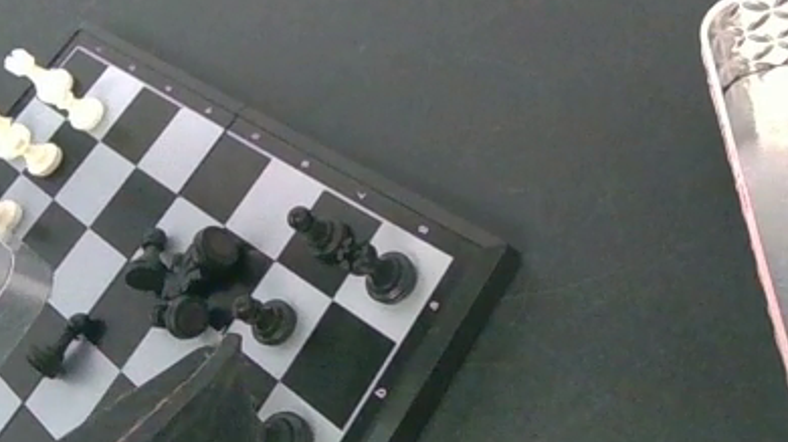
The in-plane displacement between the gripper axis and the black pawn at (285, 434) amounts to 72 mm to the left and 123 mm down.
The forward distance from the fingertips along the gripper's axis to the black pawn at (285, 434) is 103 mm.
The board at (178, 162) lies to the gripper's left.
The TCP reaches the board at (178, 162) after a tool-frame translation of 144 mm to the left, 91 mm down and 215 mm forward.
